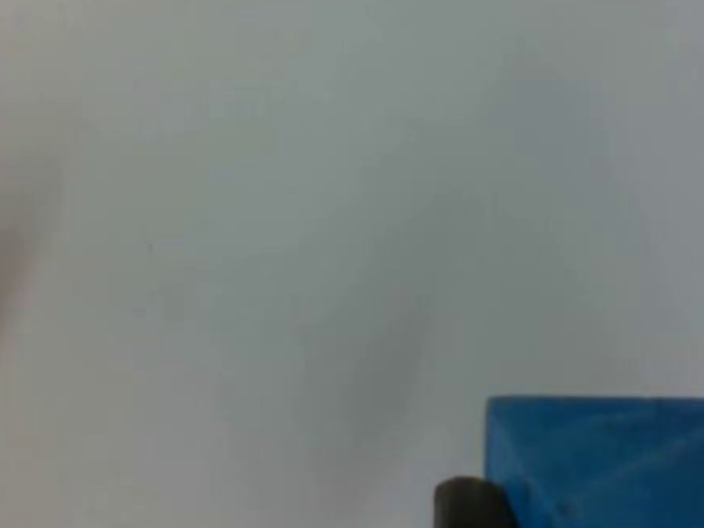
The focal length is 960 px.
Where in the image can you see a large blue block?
[669, 512]

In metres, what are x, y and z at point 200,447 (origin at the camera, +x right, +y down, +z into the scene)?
(-0.065, 0.080, 0.415)

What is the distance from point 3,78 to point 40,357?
0.505 ft

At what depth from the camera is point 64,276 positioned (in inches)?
17.66

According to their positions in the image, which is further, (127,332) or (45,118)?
(45,118)

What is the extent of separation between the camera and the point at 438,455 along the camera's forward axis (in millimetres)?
411

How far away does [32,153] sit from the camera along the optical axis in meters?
0.476

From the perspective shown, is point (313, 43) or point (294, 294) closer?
point (294, 294)

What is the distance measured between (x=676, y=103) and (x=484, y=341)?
0.518 feet

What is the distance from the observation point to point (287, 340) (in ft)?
1.424

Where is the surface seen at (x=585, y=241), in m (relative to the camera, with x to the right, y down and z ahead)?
(0.108, -0.010, 0.451)

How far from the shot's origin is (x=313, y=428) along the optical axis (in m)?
0.417

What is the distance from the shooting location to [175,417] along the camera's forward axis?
42.0cm

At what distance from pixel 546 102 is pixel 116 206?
0.708 ft

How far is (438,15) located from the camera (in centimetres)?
50.5

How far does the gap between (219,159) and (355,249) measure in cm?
8.3

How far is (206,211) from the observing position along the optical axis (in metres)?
0.461
